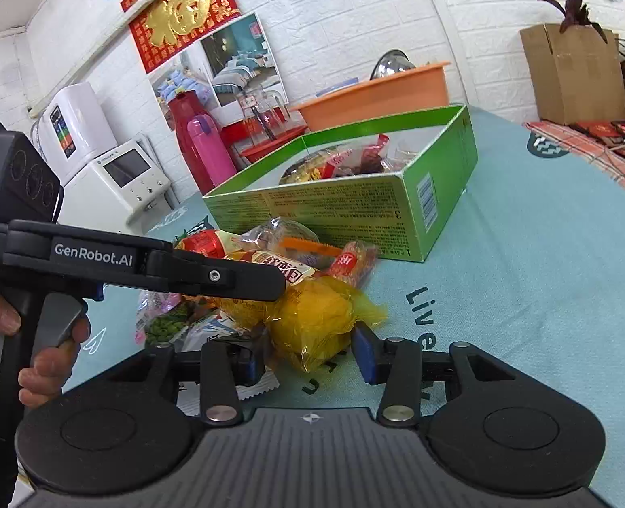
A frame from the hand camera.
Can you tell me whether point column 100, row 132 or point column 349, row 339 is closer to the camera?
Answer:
point column 349, row 339
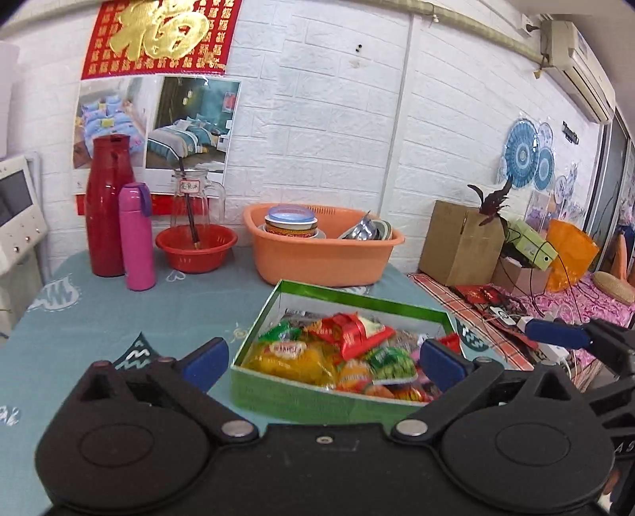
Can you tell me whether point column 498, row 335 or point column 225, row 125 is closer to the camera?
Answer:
point column 225, row 125
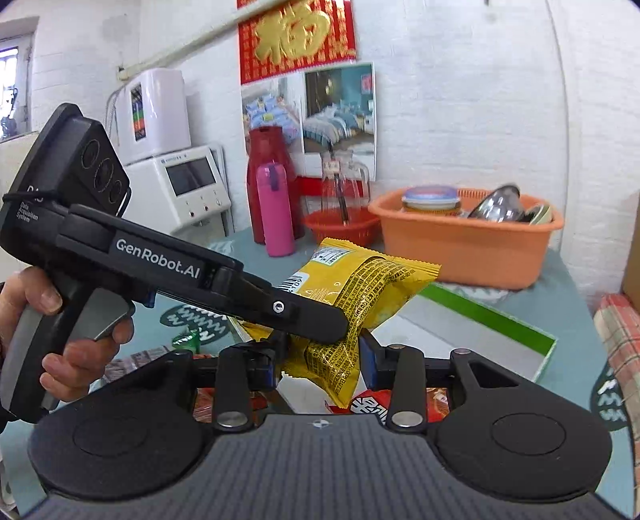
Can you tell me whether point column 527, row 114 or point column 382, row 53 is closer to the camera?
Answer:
point column 527, row 114
